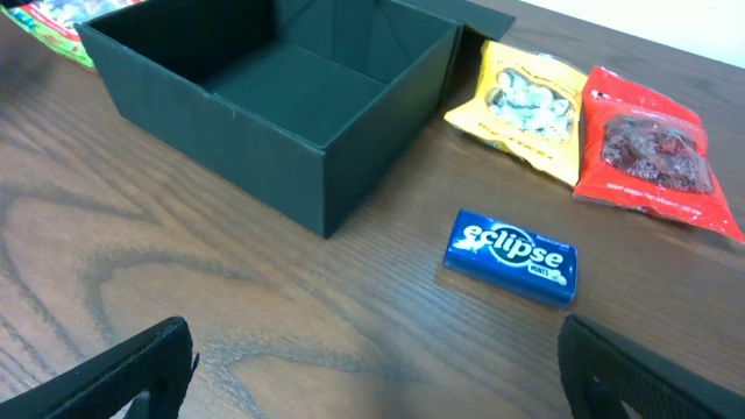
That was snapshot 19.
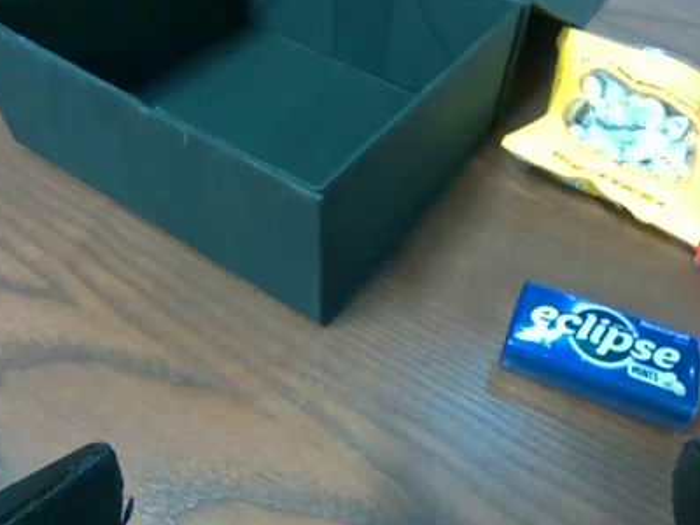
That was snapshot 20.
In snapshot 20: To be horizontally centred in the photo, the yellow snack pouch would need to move left.
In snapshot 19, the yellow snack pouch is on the right.
